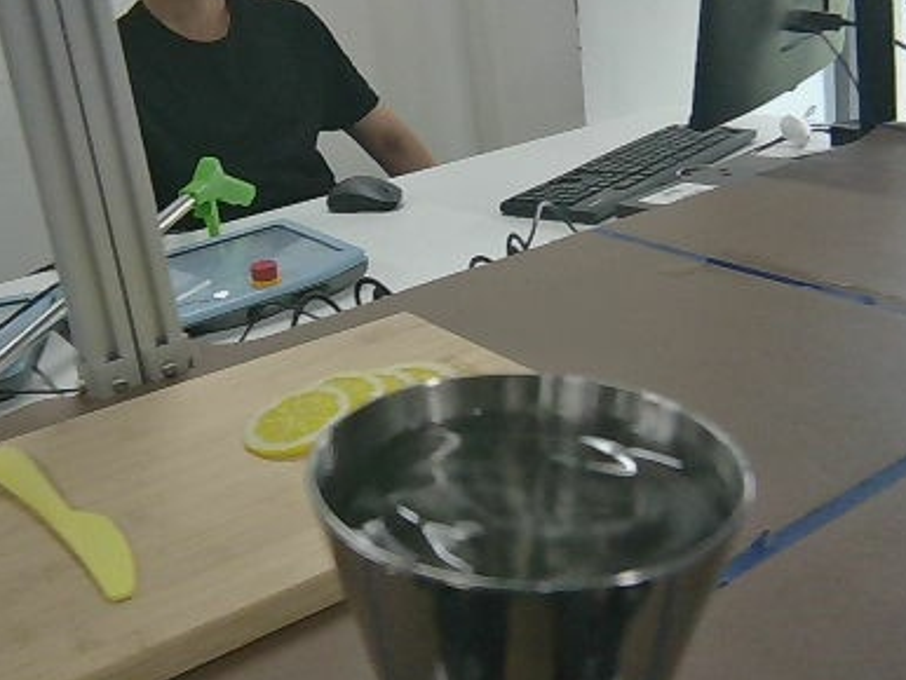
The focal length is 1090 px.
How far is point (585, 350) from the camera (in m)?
0.679
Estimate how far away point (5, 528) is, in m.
0.506
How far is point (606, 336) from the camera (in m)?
0.696
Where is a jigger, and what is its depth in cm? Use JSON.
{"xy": [533, 528], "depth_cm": 13.6}
